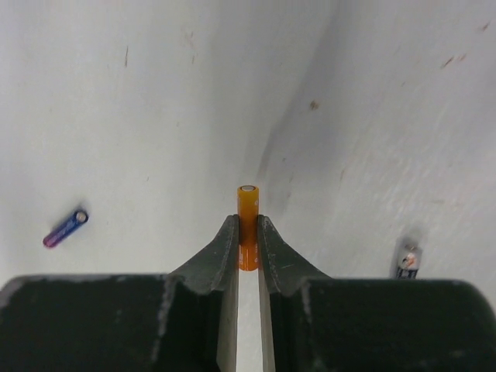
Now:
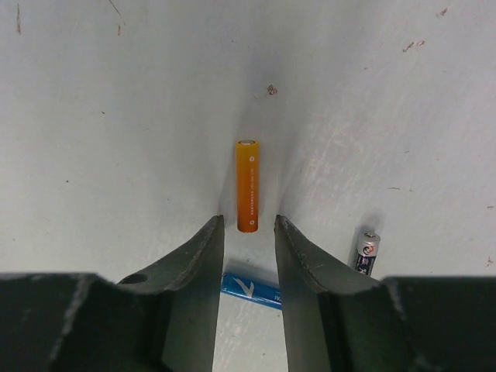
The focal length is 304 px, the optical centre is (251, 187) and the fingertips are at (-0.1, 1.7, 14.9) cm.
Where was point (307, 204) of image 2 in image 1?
[347, 212]
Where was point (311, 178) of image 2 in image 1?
[351, 187]
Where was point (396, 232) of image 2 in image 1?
[441, 248]
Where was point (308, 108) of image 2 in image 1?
[347, 121]
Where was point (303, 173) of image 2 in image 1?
[343, 182]
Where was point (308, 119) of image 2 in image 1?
[348, 131]
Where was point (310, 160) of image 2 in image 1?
[350, 169]
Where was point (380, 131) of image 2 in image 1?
[421, 143]
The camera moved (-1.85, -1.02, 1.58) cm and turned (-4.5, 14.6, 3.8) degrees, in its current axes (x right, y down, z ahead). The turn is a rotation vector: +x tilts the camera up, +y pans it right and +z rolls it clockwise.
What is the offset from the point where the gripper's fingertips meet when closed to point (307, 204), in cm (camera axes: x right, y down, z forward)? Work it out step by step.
Match in image 1: (347, 212)
Lens distortion: small
With the camera's turn undone = (347, 212) rotated by (4.5, -14.6, -3.8) degrees = (267, 184)
Disparity in x = 267 - 307 = -40 px
Pixels from centre = 267 - 251 = 16 px
Depth = (focal length · move right - pixels from centre · move ahead) / disparity = (304 · (-1.85) - 16 · 1.58) / (-40) = (-562.4 - 25.28) / (-40) = -587.68 / (-40) = 14.7 cm
Right of the camera = (x - centre x) · depth / focal length = (307 - 251) · 14.7 / 304 = 2.7 cm
Down from the camera = (y - centre y) · depth / focal length = (204 - 187) · 14.7 / 304 = 0.8 cm
From the fingertips = (right, down, depth) - fingertips = (2.7, 0.8, 14.7) - (-0.1, 1.7, 14.9) = (2.8, -0.9, -0.2) cm
Between the fingers? maybe
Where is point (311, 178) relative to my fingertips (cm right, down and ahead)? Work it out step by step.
Match in image 1: (351, 187)
Lens distortion: small
With the camera's turn undone = (351, 187) rotated by (4.5, -14.6, -3.8) degrees = (269, 160)
Disparity in x = 269 - 311 = -42 px
Pixels from centre = 269 - 251 = 18 px
Depth = (focal length · move right - pixels from centre · move ahead) / disparity = (304 · (-1.85) - 18 · 1.58) / (-42) = (-562.4 - 28.44) / (-42) = -590.84 / (-42) = 14.1 cm
Right of the camera = (x - centre x) · depth / focal length = (311 - 251) · 14.1 / 304 = 2.8 cm
Down from the camera = (y - centre y) · depth / focal length = (178 - 187) · 14.1 / 304 = -0.4 cm
From the fingertips = (right, down, depth) - fingertips = (2.8, -0.4, 14.1) - (-0.1, 1.7, 14.9) = (2.9, -2.1, -0.8) cm
Between the fingers? no
